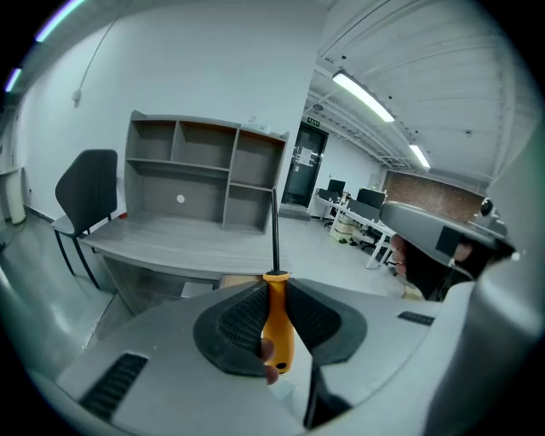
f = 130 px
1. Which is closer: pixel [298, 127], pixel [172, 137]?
pixel [172, 137]
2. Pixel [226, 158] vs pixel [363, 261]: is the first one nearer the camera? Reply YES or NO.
YES
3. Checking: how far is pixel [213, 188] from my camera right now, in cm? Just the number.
72.5
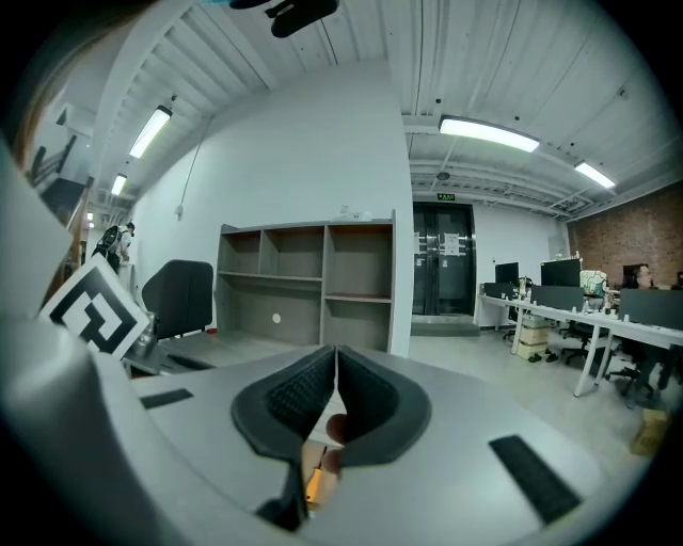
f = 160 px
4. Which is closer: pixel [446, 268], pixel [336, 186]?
pixel [336, 186]
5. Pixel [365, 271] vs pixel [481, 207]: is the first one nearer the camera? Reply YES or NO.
YES
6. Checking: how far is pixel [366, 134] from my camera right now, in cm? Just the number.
70.3
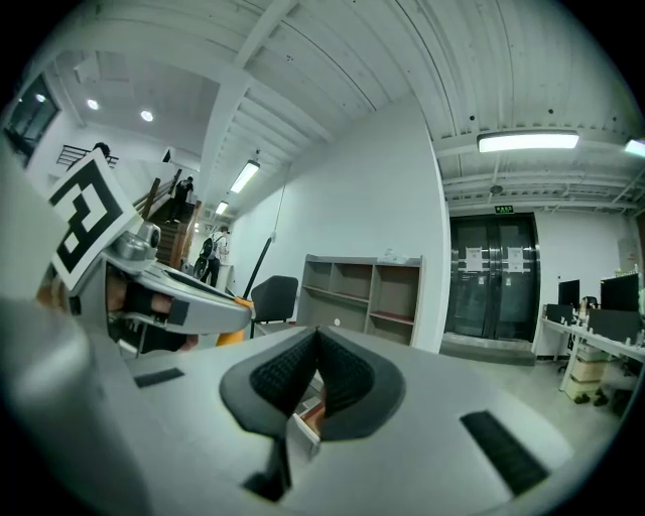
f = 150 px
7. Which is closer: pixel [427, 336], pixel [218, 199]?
pixel [427, 336]
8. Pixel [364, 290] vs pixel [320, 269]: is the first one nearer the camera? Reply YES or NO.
YES
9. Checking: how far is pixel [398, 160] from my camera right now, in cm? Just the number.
93.4
